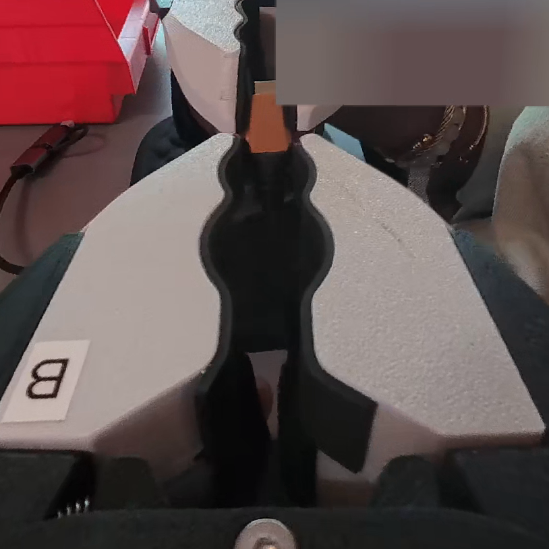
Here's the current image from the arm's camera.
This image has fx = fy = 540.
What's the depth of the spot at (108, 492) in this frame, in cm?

Roughly 6.2 cm

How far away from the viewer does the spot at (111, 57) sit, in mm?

Roughly 327 mm

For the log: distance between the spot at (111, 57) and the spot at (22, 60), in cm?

Roughly 5.6 cm

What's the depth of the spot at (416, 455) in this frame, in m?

Roughly 0.068 m

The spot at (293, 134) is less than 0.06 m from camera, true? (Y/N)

N

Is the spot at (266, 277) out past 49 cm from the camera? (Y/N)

N

